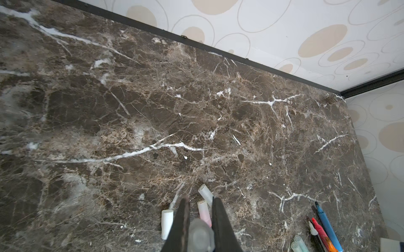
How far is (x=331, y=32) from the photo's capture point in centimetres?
35.5

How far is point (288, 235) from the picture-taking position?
299mm

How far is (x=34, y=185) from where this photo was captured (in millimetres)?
157

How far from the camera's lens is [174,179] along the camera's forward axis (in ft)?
0.734

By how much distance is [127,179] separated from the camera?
196mm

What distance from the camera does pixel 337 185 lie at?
429 millimetres

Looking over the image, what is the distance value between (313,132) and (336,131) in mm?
157

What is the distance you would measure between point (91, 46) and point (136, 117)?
0.123m

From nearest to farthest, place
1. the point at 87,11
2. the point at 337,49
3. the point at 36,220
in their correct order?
1. the point at 36,220
2. the point at 87,11
3. the point at 337,49

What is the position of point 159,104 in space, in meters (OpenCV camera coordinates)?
(-0.069, -0.034, 0.242)

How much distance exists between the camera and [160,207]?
206mm

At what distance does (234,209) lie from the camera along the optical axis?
258mm

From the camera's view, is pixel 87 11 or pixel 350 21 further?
pixel 350 21

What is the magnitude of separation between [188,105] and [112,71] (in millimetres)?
131

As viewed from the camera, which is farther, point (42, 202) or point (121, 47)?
point (121, 47)

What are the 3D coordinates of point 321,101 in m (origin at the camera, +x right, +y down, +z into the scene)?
(0.436, -0.085, 0.510)

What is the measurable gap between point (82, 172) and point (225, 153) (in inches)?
8.68
